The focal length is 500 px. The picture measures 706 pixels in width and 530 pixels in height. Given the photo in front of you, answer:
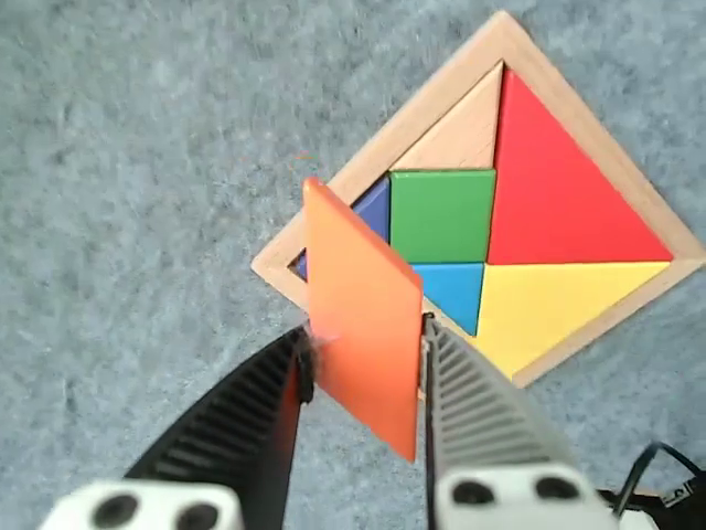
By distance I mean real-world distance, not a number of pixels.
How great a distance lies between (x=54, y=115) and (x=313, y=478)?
0.193 m

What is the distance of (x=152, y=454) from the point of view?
8.3 centimetres

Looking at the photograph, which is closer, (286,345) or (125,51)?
(286,345)

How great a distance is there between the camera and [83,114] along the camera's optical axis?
0.169 meters

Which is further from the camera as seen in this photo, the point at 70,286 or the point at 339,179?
the point at 70,286

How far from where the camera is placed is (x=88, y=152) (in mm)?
175

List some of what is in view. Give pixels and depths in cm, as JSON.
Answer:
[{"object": "tray", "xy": [378, 155], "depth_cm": 16.7}]

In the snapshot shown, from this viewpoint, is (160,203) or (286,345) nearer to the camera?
(286,345)

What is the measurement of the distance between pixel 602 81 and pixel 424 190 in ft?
0.222

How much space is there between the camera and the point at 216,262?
19.4cm

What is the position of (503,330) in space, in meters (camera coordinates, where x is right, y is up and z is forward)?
(0.060, -0.026, 0.196)

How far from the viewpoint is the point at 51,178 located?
179 mm

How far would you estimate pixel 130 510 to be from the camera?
2.82 inches

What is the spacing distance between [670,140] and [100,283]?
21.7 centimetres

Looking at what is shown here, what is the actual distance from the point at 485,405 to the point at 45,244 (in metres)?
0.175

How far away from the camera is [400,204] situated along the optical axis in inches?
6.81

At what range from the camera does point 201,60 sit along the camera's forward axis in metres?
0.162

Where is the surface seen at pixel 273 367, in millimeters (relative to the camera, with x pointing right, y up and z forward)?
(-18, -23, 111)
